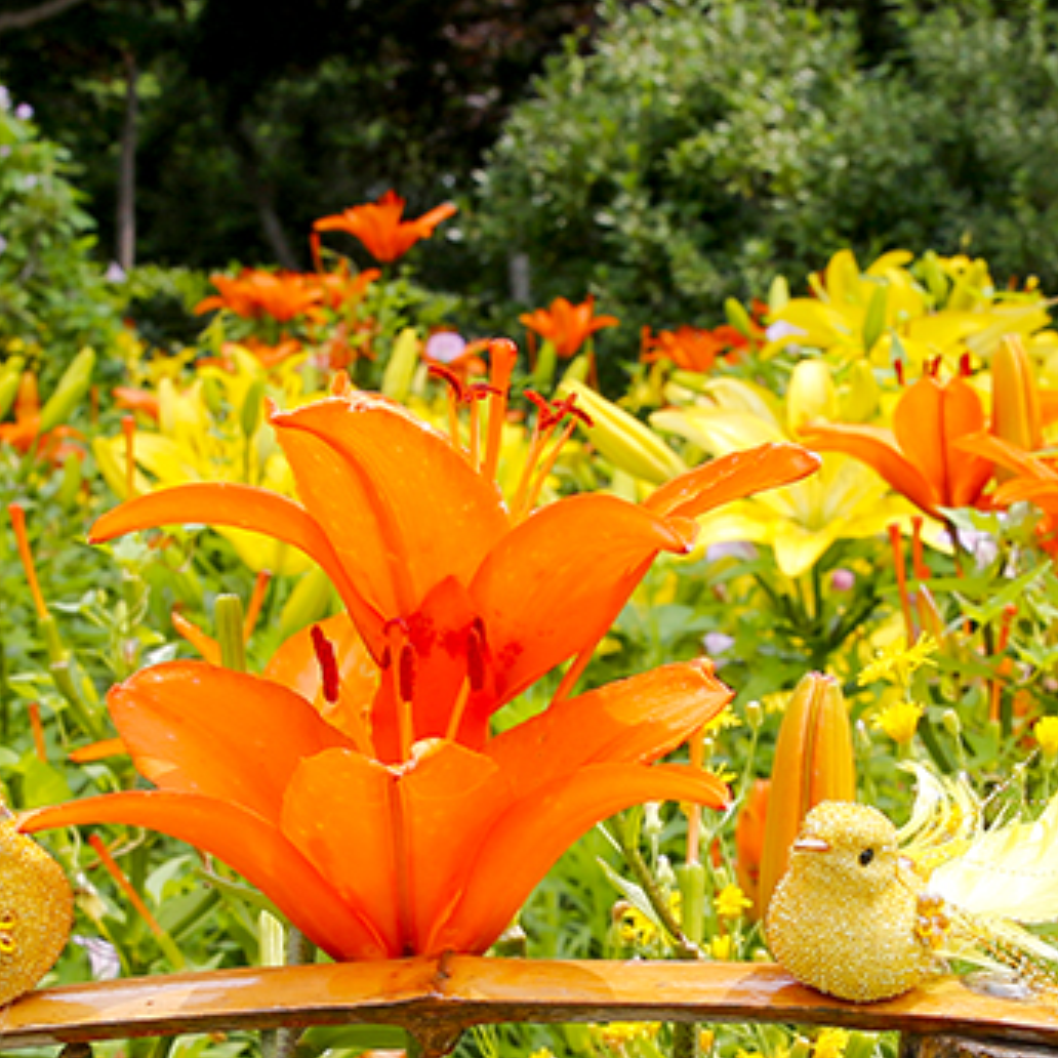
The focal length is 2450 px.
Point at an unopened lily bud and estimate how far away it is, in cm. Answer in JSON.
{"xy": [804, 773], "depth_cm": 58.2}
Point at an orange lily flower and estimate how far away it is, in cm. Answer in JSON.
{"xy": [453, 555], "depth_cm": 49.1}
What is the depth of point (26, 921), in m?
0.499
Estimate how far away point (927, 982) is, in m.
0.508
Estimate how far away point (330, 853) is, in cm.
47.7
